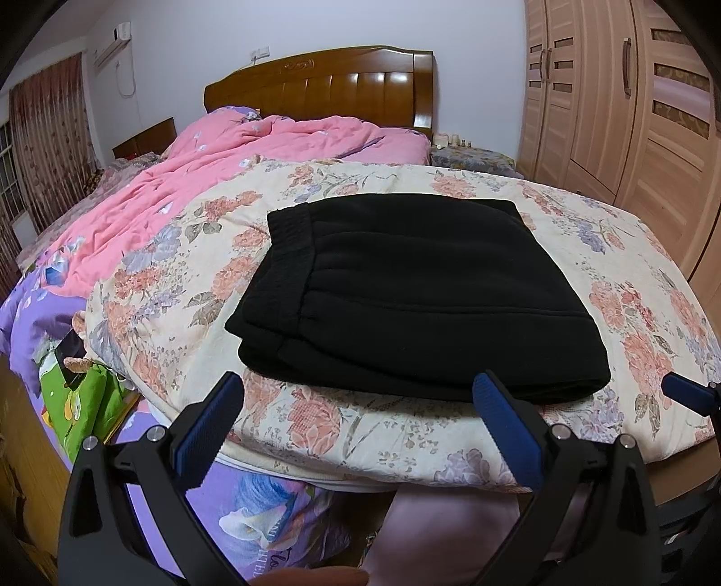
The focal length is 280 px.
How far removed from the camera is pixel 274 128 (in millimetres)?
1302

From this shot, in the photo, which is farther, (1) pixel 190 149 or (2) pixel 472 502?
(1) pixel 190 149

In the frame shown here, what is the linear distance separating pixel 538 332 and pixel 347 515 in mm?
330

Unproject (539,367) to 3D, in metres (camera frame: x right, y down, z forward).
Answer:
(0.120, 0.046, 0.152)

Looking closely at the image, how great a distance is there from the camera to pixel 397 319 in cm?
17.9

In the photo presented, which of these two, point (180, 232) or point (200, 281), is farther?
point (180, 232)

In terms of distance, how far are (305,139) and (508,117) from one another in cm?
133.0

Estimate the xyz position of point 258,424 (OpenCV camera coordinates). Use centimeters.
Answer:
(-8.1, 10.2, 19.7)

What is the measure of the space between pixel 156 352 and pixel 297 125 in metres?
1.448

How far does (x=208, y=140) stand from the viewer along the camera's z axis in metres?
1.181

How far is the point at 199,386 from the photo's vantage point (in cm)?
21.5

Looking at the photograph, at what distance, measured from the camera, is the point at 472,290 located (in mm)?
195

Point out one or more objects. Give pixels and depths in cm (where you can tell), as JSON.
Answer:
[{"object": "purple sheet", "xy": [271, 518], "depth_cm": 21.1}, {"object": "pink duvet", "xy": [189, 190], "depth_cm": 71.9}, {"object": "wooden wardrobe", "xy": [631, 104]}, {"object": "black pants", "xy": [419, 297], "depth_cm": 19.3}, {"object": "wooden headboard", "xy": [325, 86], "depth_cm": 139.9}, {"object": "floral quilt", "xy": [180, 289], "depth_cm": 31.1}]

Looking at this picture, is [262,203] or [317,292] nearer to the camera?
[317,292]

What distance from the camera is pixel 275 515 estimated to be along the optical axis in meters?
0.216

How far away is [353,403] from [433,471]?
3.22 inches

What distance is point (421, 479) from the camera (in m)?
0.165

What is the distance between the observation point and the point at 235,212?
0.452 metres
